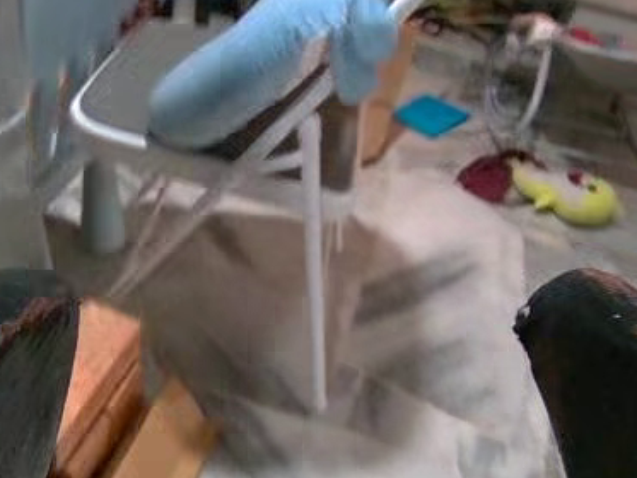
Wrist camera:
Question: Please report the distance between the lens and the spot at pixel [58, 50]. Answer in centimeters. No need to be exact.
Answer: About 79cm

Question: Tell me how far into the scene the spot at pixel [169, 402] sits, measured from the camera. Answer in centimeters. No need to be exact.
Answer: About 92cm

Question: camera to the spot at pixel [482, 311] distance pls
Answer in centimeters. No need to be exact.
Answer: About 131cm

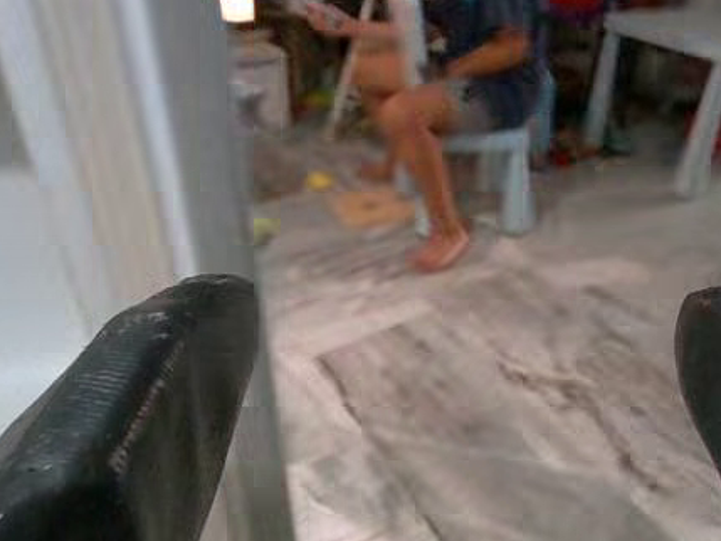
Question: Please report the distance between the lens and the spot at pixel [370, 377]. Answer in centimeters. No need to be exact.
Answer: About 130cm

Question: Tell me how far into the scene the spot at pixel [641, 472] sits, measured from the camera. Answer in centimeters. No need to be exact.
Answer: About 109cm

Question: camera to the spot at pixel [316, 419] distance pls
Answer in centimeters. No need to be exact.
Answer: About 121cm

